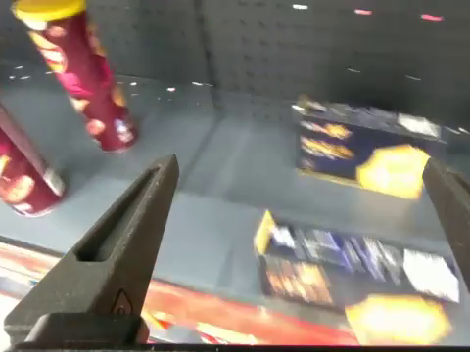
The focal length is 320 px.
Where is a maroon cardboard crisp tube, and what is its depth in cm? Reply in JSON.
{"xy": [6, 164], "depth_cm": 36.3}
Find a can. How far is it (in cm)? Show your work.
Location: (63, 33)
Edge pixels: (60, 82), (105, 54)
Size in the image = √((105 − 60)² + (82 − 54)²) = 53 px
Actual size ≈ 6.5 cm
Depth = focal length × actual size / size in the image = 320 × 6.5 / 53 = 39.2 cm
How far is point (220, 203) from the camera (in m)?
0.440
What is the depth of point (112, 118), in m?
0.457
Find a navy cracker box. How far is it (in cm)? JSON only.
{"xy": [367, 146], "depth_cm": 40.3}
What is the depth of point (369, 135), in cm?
38.9
